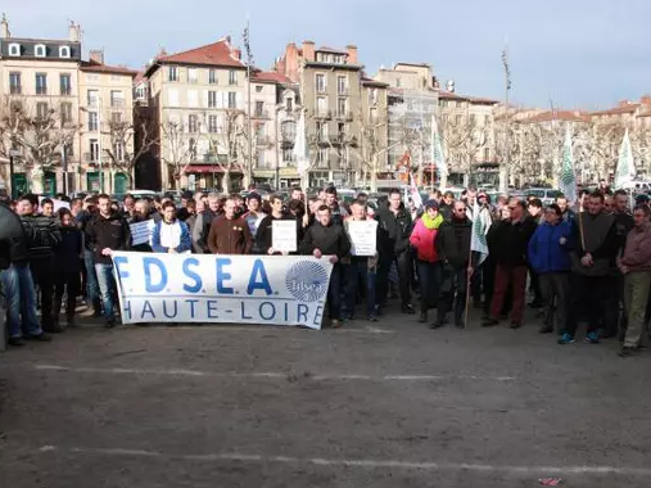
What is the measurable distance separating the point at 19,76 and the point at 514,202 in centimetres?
7383

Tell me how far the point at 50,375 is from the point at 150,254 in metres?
3.16

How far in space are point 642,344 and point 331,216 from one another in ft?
16.1

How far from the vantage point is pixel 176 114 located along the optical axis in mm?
77710

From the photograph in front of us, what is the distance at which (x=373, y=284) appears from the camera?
38.5ft

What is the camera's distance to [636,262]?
29.9 ft

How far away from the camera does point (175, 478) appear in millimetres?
5149

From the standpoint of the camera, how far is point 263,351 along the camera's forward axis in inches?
363

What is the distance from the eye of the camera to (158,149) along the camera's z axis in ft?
263

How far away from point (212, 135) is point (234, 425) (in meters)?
73.8

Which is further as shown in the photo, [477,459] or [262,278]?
[262,278]

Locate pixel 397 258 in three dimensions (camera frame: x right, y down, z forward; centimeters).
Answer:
(133, 27, 1338)

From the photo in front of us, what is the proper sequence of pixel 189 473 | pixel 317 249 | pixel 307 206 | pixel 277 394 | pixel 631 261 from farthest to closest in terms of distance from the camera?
pixel 307 206, pixel 317 249, pixel 631 261, pixel 277 394, pixel 189 473

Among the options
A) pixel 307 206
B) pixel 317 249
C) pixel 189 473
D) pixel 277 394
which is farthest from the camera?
pixel 307 206

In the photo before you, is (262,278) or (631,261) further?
(262,278)

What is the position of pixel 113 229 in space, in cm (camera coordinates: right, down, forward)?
(-311, -21, 1096)

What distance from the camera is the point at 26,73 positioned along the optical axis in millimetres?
75223

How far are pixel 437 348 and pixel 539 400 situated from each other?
246 cm

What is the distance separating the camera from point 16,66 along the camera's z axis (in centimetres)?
7497

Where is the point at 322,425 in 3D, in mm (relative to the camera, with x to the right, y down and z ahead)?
(-20, 1563, 6266)

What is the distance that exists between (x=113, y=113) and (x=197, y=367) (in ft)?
239

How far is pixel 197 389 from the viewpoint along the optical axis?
24.4 ft

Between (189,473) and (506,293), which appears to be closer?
(189,473)
